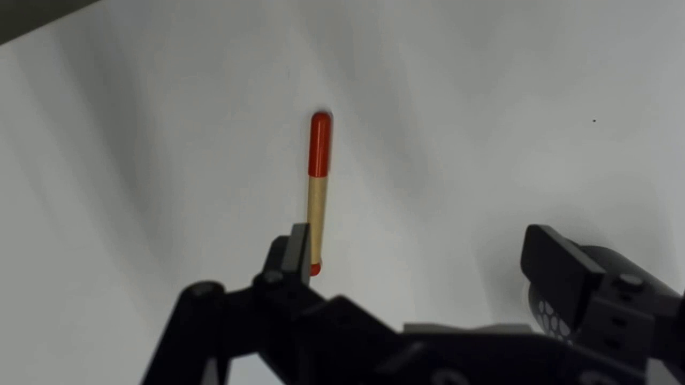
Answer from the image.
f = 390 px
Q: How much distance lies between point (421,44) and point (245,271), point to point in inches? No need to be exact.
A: 9
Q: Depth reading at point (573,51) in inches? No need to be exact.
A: 10
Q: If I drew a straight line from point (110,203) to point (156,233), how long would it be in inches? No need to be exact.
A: 2
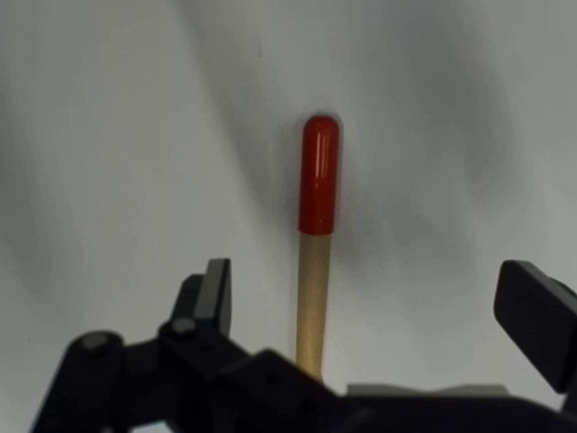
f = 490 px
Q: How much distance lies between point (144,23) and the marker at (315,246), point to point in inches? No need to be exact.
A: 5
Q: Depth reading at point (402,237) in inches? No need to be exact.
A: 8
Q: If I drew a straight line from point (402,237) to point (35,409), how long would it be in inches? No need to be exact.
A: 9
